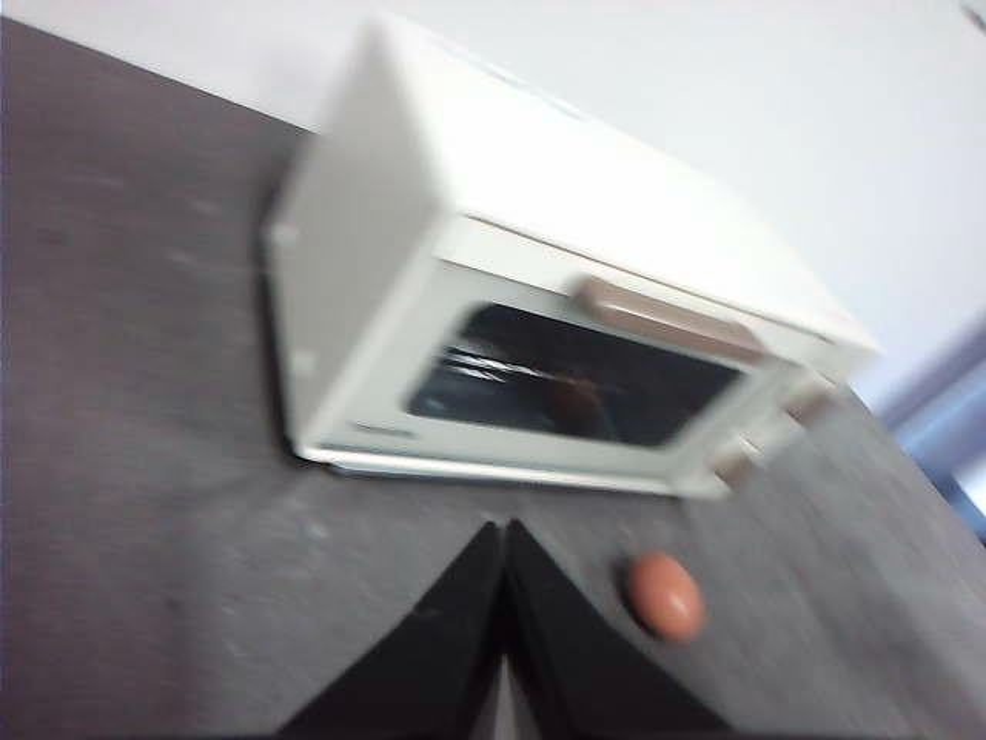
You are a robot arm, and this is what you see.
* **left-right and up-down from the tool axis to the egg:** right 10.5 centimeters / down 23.3 centimeters
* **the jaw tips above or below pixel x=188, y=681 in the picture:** above
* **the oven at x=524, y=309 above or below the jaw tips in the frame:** above
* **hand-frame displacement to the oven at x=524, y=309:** right 0.9 centimeters / down 2.3 centimeters / forward 23.6 centimeters
